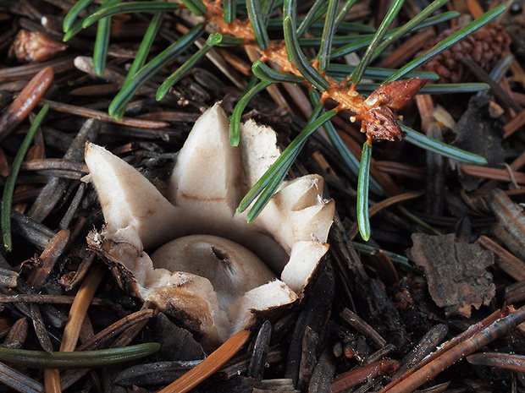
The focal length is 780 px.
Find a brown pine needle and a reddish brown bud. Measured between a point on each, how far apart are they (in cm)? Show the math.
Brown pine needle: at (74, 324), depth ~ 9.9 cm
Reddish brown bud: at (384, 107), depth ~ 9.9 cm
Gap across the image ~ 4.8 cm
Depth gap = 9.9 - 9.9 = 0.0 cm
Straight-line distance = sqrt(gap across the image**2 + depth gap**2) = sqrt(4.8**2 + 0.0**2) = 4.8 cm
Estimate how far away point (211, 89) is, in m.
0.124
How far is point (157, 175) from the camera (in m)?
0.111
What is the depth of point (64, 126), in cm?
12.1
